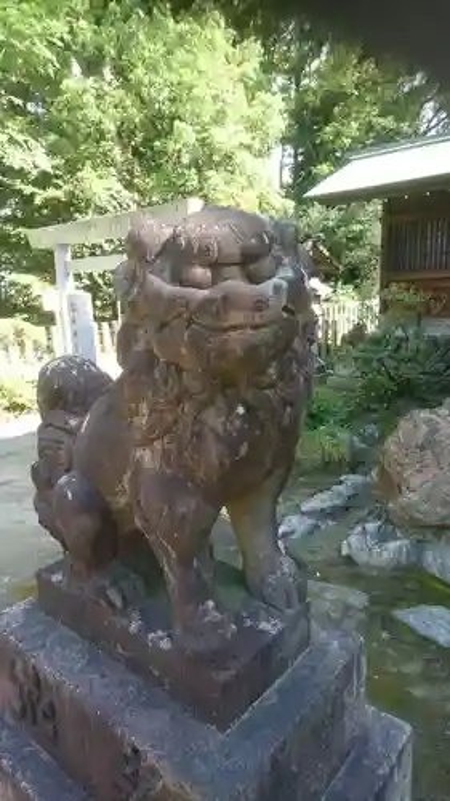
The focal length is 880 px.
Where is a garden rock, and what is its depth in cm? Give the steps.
Location: (380, 547)
Opposite edges: (345, 540), (420, 555)
Apparent size = √((420 − 345)² + (555 − 540)²) = 76 px
Real size ≈ 31.1 cm
Depth = focal length × real size / apparent size = 880 × 31.1 / 76 = 360.1 cm
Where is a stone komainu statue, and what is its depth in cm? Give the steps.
Location: (186, 412)
Opposite edges: (183, 646), (231, 210)
Apparent size = √((231 − 183)² + (646 − 210)²) = 439 px
Real size ≈ 82.4 cm
Depth = focal length × real size / apparent size = 880 × 82.4 / 439 = 165.2 cm
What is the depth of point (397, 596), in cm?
324.3
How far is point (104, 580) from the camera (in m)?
1.850
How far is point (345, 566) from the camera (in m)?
3.526
